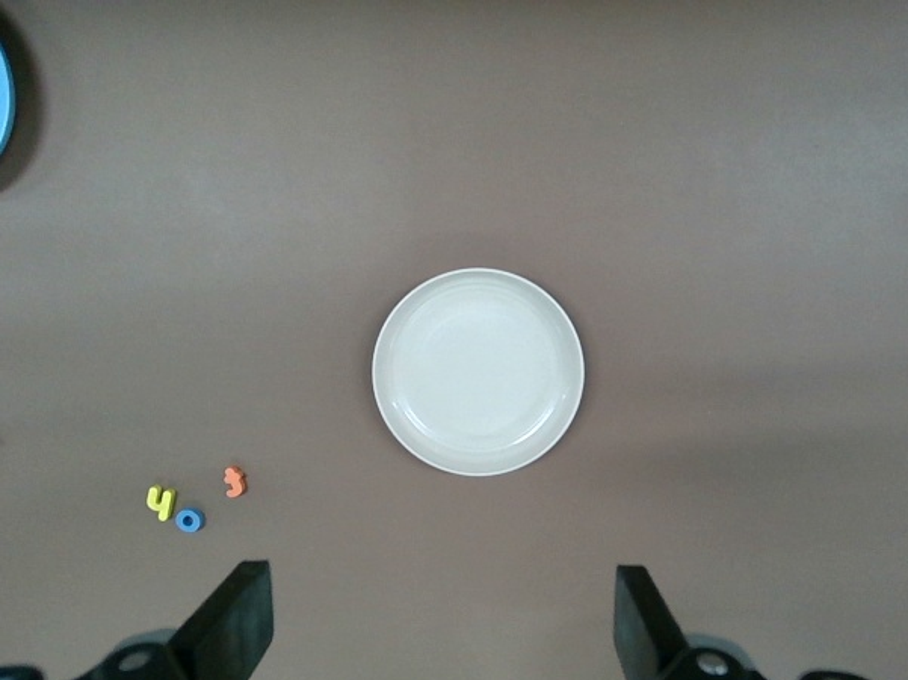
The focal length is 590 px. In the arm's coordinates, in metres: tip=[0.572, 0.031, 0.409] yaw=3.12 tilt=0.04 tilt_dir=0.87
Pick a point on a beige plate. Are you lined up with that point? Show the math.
Beige plate: at (479, 370)
Going straight down, the gripper lands at: (481, 365)
Gap right in the image ≈ -0.002 m
Gap up in the image ≈ -0.005 m
Image right, in the arm's axes = (cos(yaw), sin(yaw)) = (cos(3.12), sin(3.12)) = (-1.000, 0.022)
Image up, in the arm's axes = (-sin(yaw), cos(yaw)) = (-0.022, -1.000)
Move = gap right · image right + gap up · image up = -0.002 · (-1.000, 0.022) + (-0.005) · (-0.022, -1.000) = (0.002, 0.005) m
New position = tip + move = (0.572, 0.031) + (0.002, 0.005) = (0.574, 0.036) m
Length of the move = √(0.002² + 0.005²) = 0.005 m
Lined up (within 0.02 m)? 0.005 < 0.02, so yes
